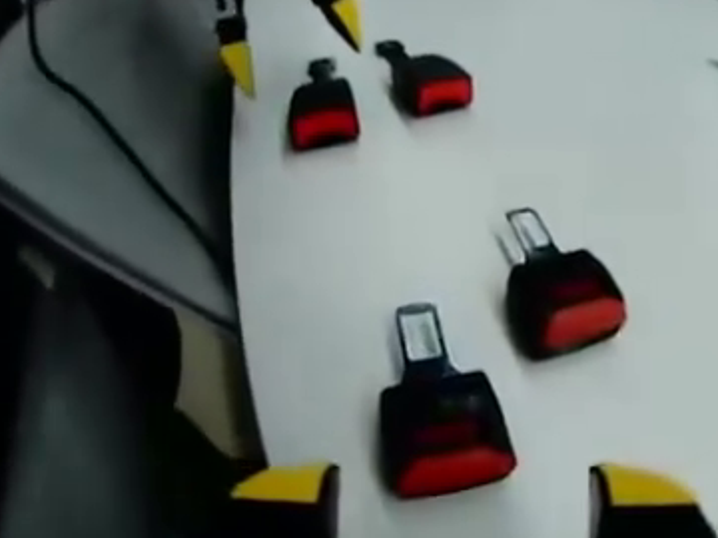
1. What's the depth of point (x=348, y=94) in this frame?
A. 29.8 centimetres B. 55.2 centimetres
A
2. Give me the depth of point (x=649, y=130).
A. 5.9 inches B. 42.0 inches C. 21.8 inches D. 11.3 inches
D
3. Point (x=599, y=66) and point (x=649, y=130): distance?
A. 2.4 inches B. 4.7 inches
B
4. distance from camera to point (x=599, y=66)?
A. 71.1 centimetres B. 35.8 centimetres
B
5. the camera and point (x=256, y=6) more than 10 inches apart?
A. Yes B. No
A
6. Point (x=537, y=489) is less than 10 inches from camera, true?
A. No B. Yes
B
